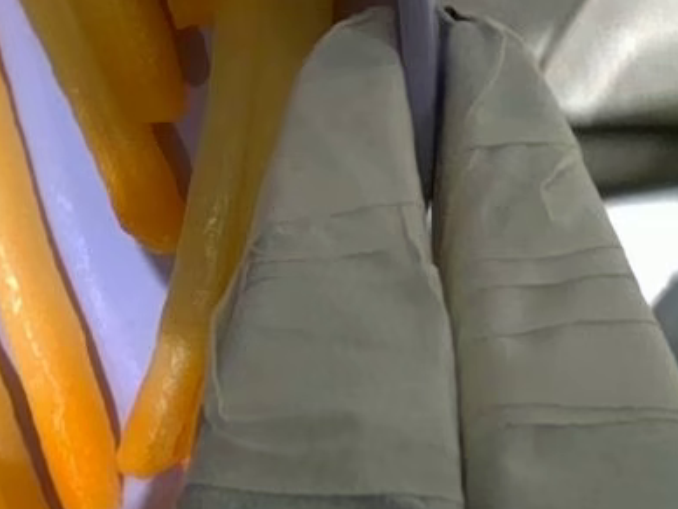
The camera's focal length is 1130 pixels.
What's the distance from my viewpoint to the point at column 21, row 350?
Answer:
From where the picture was taken, the point at column 21, row 350 is about 16.7cm away.
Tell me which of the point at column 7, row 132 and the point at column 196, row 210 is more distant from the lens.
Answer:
Of the point at column 7, row 132 and the point at column 196, row 210, the one with the larger depth is the point at column 7, row 132.
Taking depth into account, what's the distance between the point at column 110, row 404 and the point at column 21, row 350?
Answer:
Straight-line distance, the point at column 110, row 404 to the point at column 21, row 350: 1.6cm.
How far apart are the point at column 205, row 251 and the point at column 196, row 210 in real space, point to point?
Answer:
The 3D distance between the point at column 205, row 251 and the point at column 196, row 210 comes to 0.5cm.
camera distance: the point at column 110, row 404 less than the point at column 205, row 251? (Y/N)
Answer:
N
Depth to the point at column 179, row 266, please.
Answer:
Looking through the camera, the point at column 179, row 266 is about 14.8cm away.
